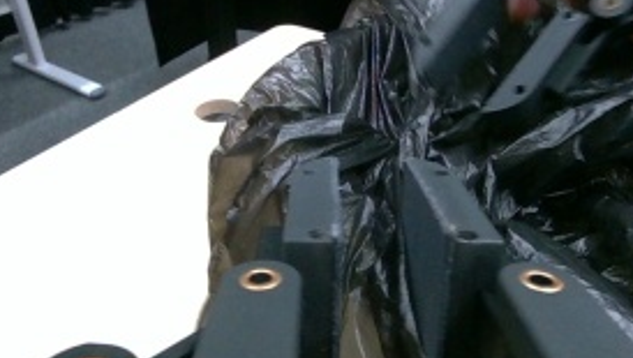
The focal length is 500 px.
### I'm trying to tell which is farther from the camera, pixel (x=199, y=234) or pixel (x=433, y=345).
Pixel (x=199, y=234)

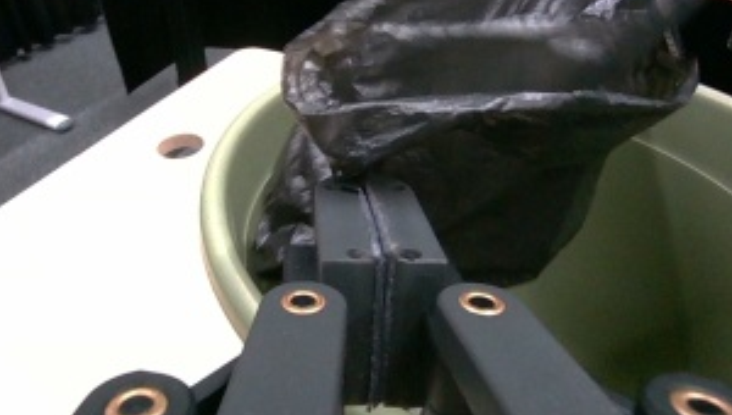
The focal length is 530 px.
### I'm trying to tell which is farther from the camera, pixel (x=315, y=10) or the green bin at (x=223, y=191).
Pixel (x=315, y=10)

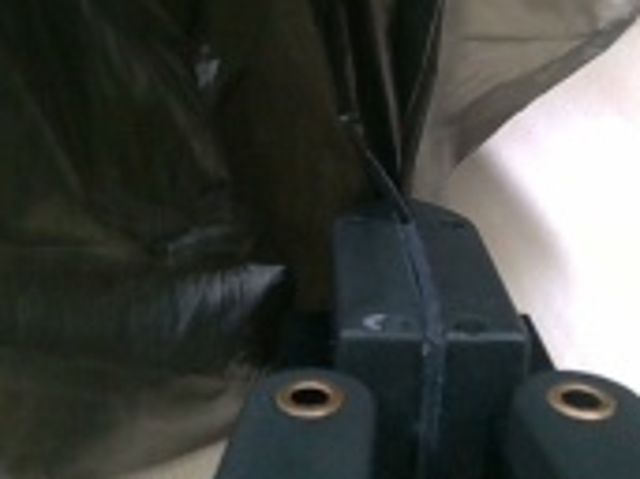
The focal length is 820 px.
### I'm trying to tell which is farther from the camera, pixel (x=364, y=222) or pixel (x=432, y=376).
Pixel (x=364, y=222)

